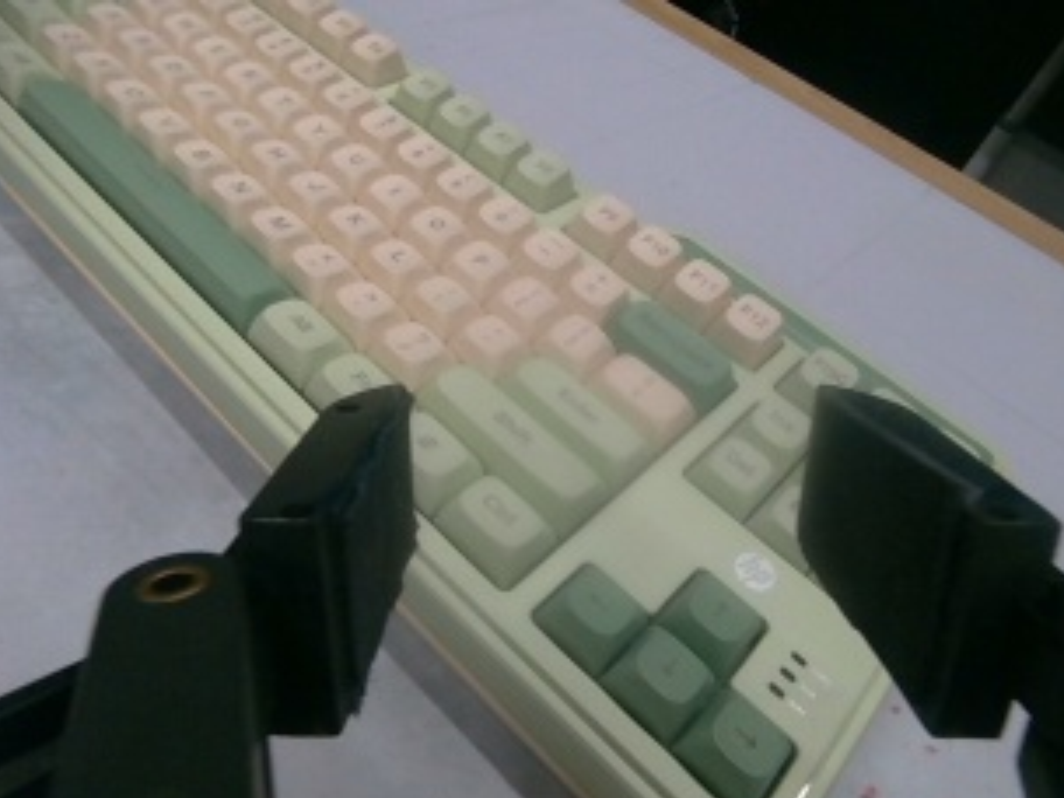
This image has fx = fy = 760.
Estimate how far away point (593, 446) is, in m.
0.185
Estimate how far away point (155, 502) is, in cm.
17.9
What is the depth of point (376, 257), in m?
0.210
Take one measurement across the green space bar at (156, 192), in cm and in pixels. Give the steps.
True span: about 1.8 cm
Edges: (130, 219), (174, 175)
Apparent span = sqrt((174 - 130)^2 + (219 - 175)^2) = 62 px
